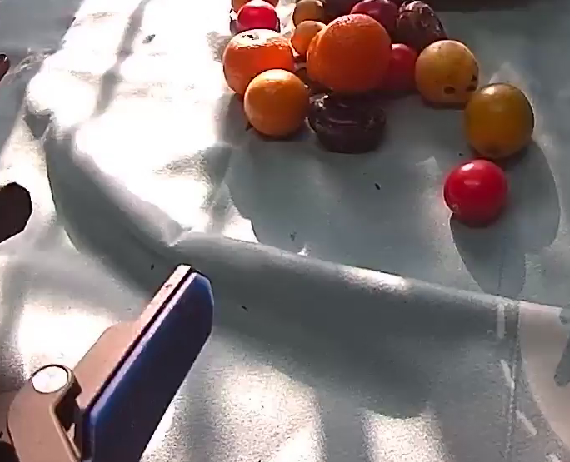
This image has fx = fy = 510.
Question: From the camera's point of view, is point x=456, y=27 or point x=278, y=360 farther away?
Answer: Of point x=278, y=360 and point x=456, y=27, the one farther from the camera is point x=456, y=27.

Question: From the camera's point of view, is point x=423, y=391 or point x=499, y=59 farther away?
Answer: Of point x=499, y=59 and point x=423, y=391, the one farther from the camera is point x=499, y=59.

Question: From the camera's point of view, is point x=137, y=32 or point x=191, y=111 farther away?
Answer: Of point x=191, y=111 and point x=137, y=32, the one farther from the camera is point x=137, y=32.

